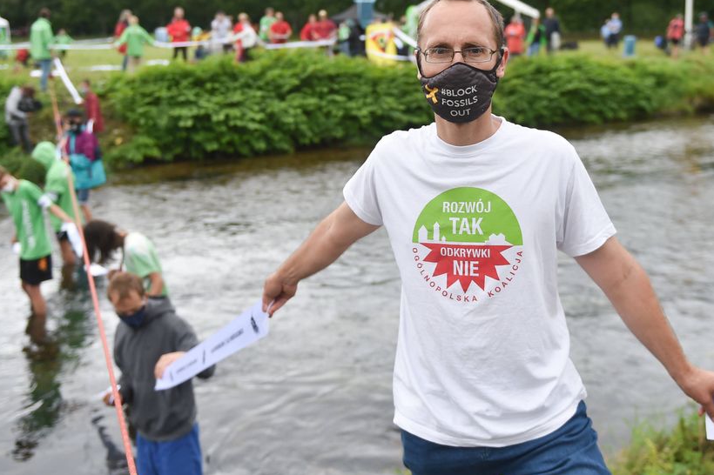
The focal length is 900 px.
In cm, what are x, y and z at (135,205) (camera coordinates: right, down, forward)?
(-426, -61, 1745)

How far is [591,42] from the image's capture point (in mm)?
49943

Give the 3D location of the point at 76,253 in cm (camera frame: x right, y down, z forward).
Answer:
(-373, 21, 1209)

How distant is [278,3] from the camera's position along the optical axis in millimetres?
71350

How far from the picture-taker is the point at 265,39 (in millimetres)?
31126

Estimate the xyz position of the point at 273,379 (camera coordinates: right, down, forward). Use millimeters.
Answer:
(-798, 1367, 8749)

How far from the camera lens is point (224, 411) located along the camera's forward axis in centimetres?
810

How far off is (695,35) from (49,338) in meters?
34.2

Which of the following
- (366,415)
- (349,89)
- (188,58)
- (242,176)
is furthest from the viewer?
(188,58)

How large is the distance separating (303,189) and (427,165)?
1614 centimetres

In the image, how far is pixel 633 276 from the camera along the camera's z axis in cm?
271

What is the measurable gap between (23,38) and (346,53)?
38.5 m

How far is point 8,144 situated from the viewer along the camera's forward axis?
21.0 meters

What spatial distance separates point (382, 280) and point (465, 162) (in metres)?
9.29

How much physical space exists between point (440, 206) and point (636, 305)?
664mm

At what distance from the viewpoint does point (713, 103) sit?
30.3m

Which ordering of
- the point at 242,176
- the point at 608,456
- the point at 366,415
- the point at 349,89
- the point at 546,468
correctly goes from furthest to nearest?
the point at 349,89 → the point at 242,176 → the point at 366,415 → the point at 608,456 → the point at 546,468

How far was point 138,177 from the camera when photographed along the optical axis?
20.7 metres

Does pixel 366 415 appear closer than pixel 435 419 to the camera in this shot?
No

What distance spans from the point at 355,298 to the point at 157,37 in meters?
35.8

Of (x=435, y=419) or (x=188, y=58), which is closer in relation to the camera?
(x=435, y=419)

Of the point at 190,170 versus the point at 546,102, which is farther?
the point at 546,102

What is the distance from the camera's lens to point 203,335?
9.96 meters
